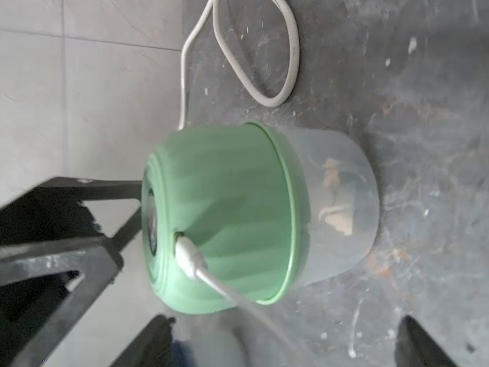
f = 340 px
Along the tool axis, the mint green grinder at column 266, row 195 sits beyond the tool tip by 2.4 inches.
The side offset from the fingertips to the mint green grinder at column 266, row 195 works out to 0.4 inches left.
